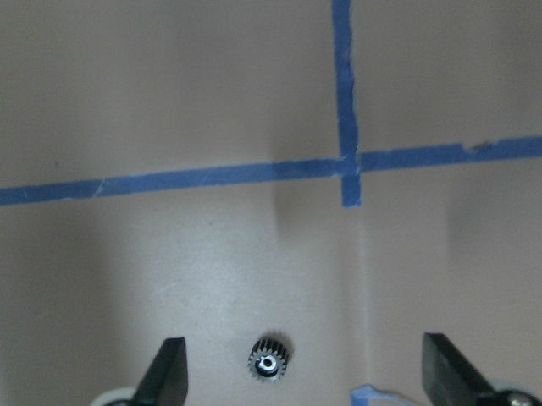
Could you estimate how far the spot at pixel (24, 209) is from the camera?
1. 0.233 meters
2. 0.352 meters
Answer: 1.
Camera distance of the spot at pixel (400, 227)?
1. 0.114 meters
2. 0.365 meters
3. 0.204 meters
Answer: 3.
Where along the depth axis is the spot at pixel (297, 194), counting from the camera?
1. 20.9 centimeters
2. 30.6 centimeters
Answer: 1.
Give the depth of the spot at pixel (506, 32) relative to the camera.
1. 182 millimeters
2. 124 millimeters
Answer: 1.
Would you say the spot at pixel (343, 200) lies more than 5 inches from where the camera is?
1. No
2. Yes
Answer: 2.
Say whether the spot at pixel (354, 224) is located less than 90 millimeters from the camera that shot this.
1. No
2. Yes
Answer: 1.
